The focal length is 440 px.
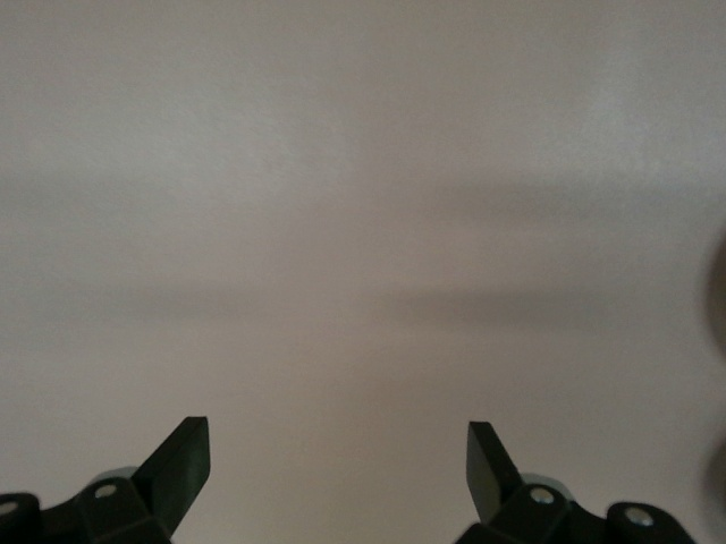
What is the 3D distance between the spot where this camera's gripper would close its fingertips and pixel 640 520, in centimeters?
9.9

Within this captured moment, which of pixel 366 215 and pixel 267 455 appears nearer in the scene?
pixel 366 215

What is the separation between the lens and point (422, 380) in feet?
1.243

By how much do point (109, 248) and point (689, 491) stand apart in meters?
0.540

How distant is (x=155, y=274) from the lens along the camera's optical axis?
358mm

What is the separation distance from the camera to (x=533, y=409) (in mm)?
379

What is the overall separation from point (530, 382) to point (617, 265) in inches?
4.67

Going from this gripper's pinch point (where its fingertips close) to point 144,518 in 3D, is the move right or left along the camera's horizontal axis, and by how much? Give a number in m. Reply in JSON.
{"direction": "left", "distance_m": 0.035}

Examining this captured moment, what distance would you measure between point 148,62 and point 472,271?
290mm

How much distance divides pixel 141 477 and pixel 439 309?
0.276 metres

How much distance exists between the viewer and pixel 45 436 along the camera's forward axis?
15.64 inches

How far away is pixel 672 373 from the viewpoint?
14.35 inches

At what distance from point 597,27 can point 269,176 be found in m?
0.256

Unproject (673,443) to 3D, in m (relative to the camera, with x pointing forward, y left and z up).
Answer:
(0.378, -0.266, -0.145)

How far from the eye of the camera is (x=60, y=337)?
0.374m

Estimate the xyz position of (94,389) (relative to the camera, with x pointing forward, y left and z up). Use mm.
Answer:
(385, 240, -99)

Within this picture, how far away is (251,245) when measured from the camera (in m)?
0.349

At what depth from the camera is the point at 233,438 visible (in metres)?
0.394

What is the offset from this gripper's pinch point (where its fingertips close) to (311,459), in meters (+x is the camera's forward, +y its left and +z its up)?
(0.237, 0.040, -0.105)

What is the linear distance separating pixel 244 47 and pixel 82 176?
0.531ft

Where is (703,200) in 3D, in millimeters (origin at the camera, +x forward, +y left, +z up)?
(328, -254, 58)

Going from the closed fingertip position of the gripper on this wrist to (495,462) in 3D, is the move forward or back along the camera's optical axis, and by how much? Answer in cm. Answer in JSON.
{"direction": "back", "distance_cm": 4.3}

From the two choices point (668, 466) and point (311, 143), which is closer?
point (311, 143)

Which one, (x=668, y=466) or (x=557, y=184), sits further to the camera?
(x=668, y=466)

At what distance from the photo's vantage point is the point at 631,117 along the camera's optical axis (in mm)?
317
